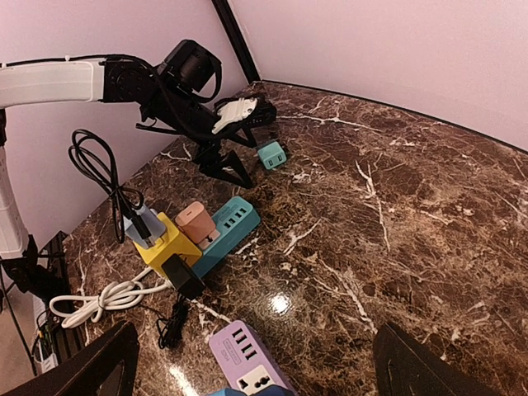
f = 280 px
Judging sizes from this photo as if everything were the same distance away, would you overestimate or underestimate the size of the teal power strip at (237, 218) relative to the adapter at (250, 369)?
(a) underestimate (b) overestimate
a
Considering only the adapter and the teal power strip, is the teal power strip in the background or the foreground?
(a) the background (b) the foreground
a
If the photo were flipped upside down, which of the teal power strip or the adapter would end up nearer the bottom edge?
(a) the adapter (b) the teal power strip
b
